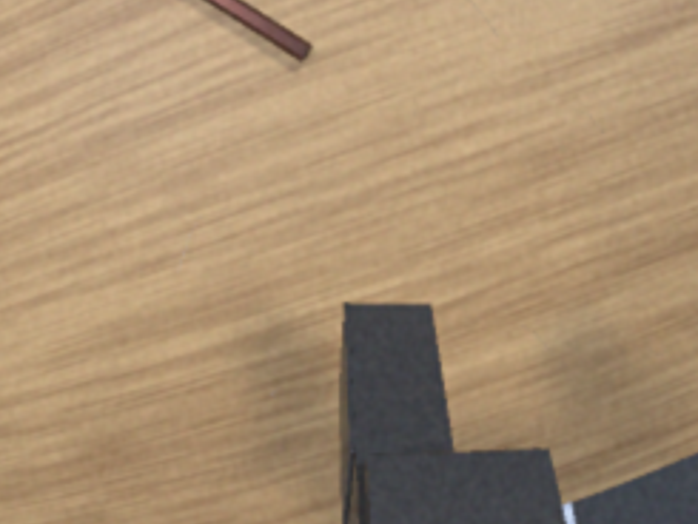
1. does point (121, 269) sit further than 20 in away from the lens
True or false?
False
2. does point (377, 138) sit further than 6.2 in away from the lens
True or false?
True
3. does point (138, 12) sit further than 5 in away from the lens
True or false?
True
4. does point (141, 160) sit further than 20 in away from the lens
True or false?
False
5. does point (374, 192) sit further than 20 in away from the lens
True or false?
False
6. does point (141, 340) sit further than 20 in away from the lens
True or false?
False
